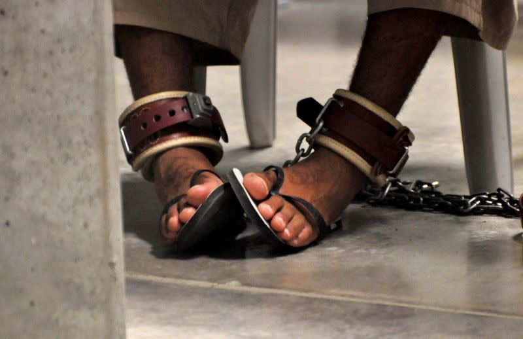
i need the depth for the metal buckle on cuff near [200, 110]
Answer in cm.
179.3 centimeters
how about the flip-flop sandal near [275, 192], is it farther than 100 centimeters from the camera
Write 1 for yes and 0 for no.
1
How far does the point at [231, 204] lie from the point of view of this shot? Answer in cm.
169.3 centimeters
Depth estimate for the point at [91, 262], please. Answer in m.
1.272 meters
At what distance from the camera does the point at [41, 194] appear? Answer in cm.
126.4 centimeters
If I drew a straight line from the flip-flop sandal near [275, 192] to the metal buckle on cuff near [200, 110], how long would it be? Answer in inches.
6.3 inches
